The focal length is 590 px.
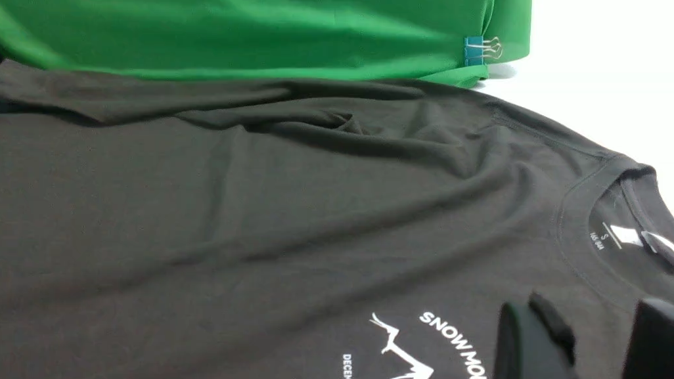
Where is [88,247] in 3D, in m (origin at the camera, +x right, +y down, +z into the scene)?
(-0.167, 0.039, 0.413)

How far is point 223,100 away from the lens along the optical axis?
0.584 meters

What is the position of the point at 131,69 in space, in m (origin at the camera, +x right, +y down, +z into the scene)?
(-0.229, -0.134, 0.679)

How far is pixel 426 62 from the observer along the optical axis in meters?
0.624

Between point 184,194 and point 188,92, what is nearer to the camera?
point 184,194

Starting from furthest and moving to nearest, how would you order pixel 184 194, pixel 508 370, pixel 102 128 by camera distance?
pixel 102 128
pixel 184 194
pixel 508 370

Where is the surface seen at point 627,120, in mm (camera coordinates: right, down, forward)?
(257, -61, 518)

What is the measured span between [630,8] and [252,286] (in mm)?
670

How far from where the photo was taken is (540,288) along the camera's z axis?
0.350m

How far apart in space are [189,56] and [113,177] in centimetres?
22.2

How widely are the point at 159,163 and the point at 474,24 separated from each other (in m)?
0.340

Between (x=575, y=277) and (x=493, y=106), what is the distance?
0.801 ft

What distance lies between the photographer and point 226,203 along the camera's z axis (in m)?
0.444

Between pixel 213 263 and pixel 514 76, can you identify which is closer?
pixel 213 263

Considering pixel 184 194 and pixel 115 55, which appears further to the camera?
pixel 115 55

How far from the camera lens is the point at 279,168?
0.485m

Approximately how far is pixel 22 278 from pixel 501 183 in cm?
33.6

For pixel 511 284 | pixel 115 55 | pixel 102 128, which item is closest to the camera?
pixel 511 284

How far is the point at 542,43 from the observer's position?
2.260 ft

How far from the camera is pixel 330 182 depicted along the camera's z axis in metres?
0.463

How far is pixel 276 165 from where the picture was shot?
489 mm

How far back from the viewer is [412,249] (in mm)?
389

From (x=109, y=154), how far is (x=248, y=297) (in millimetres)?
231
